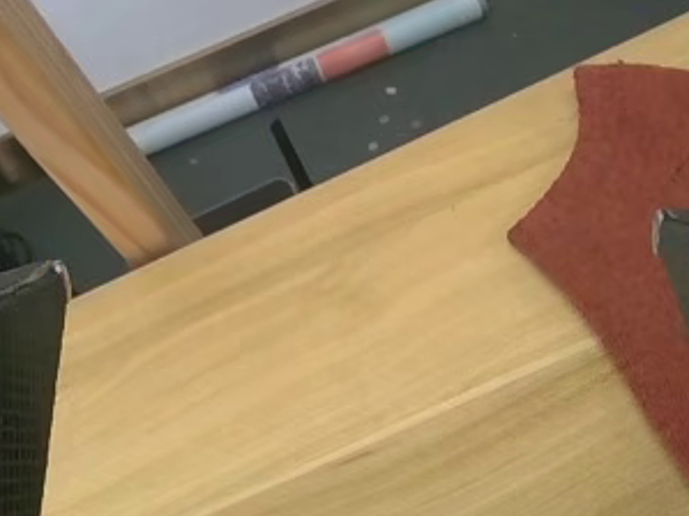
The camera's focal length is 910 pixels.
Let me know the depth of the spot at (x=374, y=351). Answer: 331mm.
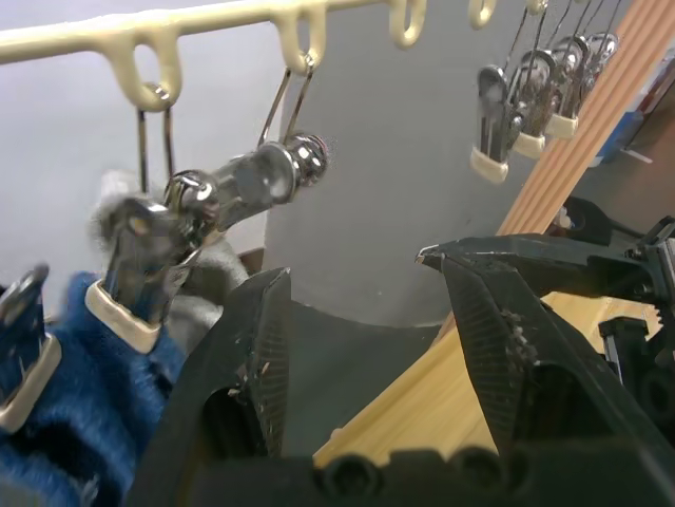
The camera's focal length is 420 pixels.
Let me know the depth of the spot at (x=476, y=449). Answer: 57mm.
